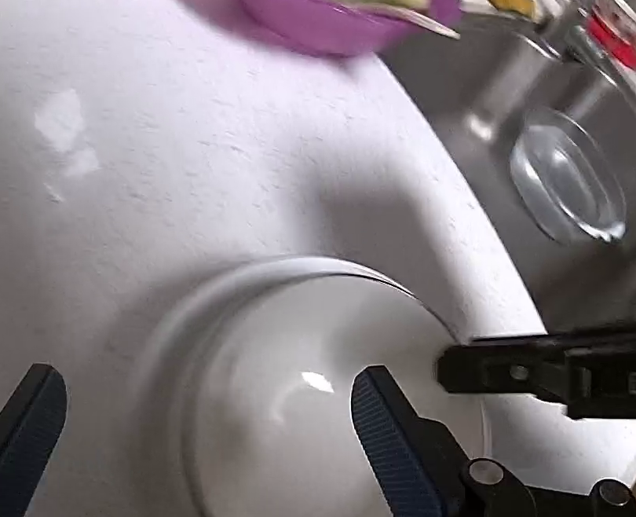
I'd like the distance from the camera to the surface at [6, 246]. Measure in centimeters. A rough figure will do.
The depth is 25 cm.
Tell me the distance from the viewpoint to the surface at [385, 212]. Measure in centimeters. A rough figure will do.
Its depth is about 38 cm.
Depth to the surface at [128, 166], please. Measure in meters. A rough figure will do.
Approximately 0.31 m.
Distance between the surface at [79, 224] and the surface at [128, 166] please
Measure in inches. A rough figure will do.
Somewhere around 2 in.
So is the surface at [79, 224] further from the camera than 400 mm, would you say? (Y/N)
N
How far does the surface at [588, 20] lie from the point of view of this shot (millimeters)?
About 806 mm.
